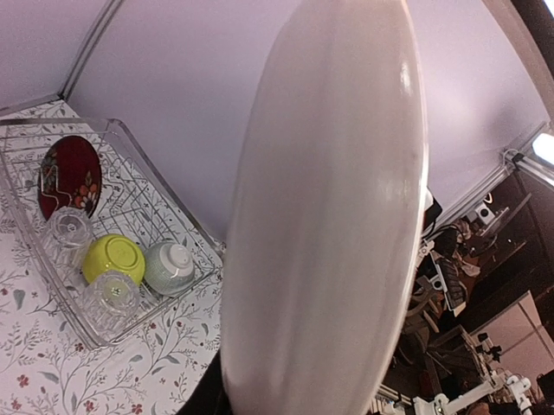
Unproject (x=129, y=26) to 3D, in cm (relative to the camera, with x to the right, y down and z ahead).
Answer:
(-36.0, -44.1, 58.4)

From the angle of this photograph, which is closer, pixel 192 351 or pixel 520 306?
pixel 192 351

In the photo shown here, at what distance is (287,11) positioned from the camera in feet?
1.81

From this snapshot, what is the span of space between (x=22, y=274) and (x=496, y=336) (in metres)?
4.11

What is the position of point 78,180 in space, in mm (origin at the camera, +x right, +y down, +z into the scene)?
(-308, -36, 395)

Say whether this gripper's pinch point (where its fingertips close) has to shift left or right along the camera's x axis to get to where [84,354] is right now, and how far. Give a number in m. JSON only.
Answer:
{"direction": "left", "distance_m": 0.273}

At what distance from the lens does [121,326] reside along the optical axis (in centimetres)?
33.3

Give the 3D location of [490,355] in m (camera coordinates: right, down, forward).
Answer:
(2.528, 1.783, 2.486)

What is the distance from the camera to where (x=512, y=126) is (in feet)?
1.94

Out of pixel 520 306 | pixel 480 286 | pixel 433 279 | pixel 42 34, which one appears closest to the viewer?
pixel 42 34

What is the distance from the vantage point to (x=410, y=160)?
5.5 cm

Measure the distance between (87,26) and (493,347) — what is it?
4.27m

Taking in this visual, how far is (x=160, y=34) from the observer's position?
0.59m

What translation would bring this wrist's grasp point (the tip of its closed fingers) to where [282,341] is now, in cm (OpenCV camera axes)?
(0.1, -2.4, -3.8)

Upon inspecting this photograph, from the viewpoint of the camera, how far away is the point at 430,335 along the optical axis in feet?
8.90

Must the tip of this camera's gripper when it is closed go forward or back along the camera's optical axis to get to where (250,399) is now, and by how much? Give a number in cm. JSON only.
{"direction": "back", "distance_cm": 3.7}

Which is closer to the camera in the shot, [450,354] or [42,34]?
[42,34]

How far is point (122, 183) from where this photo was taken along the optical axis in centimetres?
62.3

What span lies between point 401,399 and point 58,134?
126.3 cm

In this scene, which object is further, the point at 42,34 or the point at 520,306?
the point at 520,306

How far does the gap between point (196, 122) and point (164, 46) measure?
0.686 ft

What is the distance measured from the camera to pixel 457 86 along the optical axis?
57.5 cm

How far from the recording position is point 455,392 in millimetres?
2334

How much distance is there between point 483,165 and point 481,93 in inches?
7.56

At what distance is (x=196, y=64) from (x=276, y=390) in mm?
696

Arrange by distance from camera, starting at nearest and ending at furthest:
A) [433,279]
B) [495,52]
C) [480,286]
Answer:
[495,52] < [433,279] < [480,286]

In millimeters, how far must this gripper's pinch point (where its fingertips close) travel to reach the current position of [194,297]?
520
